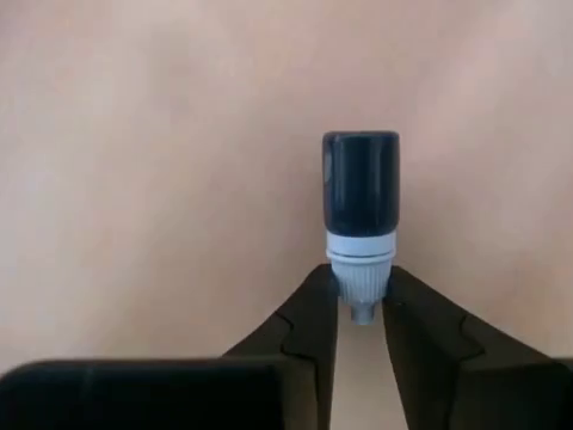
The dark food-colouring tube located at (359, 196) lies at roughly 88mm from the camera.
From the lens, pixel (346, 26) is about 117mm away.
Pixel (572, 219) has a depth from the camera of 106mm.
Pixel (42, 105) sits 131mm from the camera.
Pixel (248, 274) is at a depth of 121mm.
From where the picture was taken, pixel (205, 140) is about 123mm away.
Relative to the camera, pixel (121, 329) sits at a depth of 127mm.
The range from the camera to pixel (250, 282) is 121mm.
